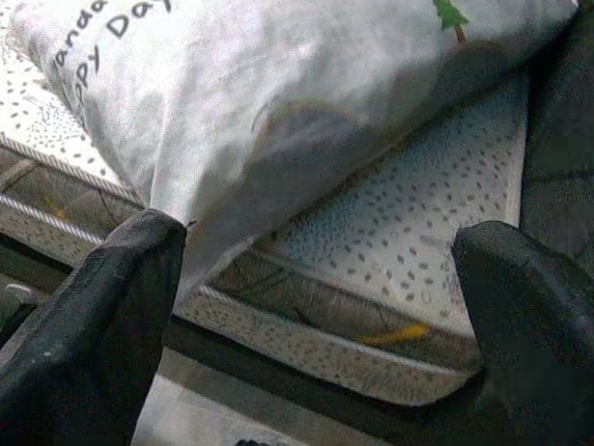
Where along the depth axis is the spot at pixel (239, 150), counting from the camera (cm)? 29.7 cm
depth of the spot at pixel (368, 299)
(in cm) 39.0 cm
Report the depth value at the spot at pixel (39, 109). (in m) 0.468 m
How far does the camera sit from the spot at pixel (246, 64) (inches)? 12.5 in
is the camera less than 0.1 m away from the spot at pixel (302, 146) No
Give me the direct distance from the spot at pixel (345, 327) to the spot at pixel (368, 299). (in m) 0.041 m
